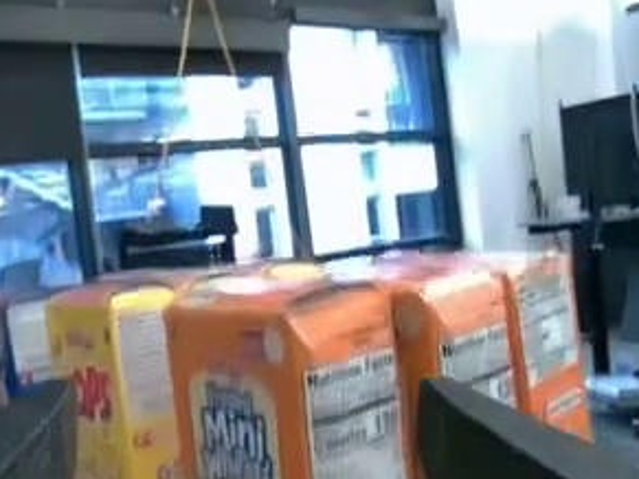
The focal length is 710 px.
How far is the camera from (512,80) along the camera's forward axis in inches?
205.30

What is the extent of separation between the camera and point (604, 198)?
4.17 meters

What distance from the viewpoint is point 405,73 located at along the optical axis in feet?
17.30

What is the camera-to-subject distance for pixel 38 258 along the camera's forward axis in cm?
358.6

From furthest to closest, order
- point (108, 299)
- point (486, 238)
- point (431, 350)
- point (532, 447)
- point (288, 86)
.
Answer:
1. point (486, 238)
2. point (288, 86)
3. point (108, 299)
4. point (431, 350)
5. point (532, 447)

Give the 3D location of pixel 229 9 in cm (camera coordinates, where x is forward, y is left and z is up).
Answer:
(443.1, 56.7, 140.9)

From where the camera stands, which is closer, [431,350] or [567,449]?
[567,449]

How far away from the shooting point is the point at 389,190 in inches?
201.04

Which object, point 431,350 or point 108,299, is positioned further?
point 108,299

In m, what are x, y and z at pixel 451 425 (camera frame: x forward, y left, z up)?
(0.097, -0.017, -0.025)

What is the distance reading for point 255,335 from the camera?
0.20 metres

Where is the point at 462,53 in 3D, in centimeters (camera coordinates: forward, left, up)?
(519.7, -93.8, 125.9)

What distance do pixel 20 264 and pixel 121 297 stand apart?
3531 millimetres

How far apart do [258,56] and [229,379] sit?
14.809 feet

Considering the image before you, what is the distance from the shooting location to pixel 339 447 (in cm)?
19.9

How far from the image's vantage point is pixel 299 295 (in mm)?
207

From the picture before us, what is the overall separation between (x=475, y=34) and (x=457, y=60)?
206mm

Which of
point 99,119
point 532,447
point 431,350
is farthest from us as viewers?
point 99,119

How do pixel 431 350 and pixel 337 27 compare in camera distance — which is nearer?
pixel 431 350

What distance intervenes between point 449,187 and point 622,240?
4.729 ft

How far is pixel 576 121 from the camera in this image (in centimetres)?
430.7

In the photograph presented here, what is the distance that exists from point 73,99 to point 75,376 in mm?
3779

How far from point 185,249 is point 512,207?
3160 mm
